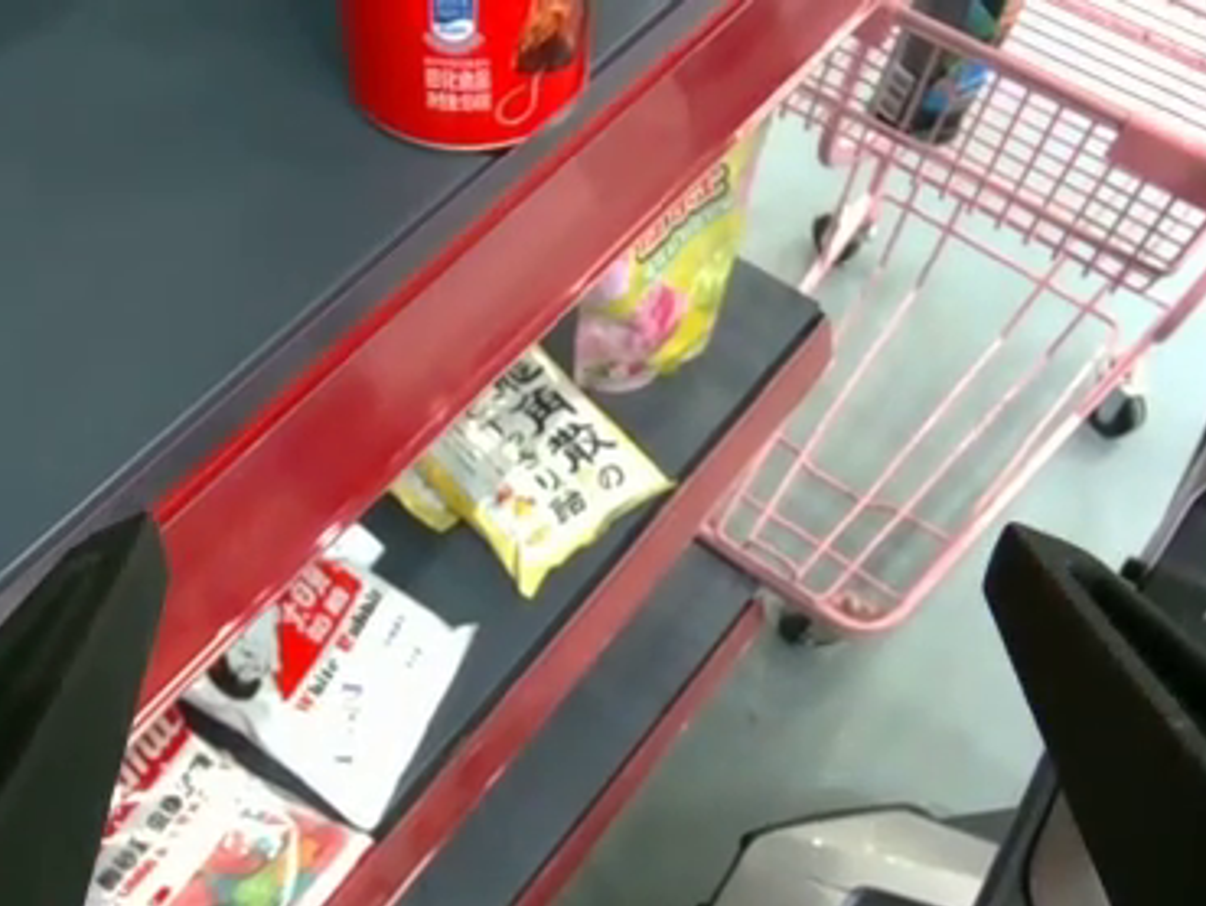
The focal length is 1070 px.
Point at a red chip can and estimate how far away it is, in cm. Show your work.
Position in the image: (474, 66)
Endpoints: (353, 74), (585, 74)
Size in the image = 585 - 353 = 232 px
Physical size ≈ 5.8 cm
Depth = focal length × physical size / size in the image = 1070 × 5.8 / 232 = 26.8 cm
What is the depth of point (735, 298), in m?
0.80
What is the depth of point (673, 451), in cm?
73.9
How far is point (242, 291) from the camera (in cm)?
24.9
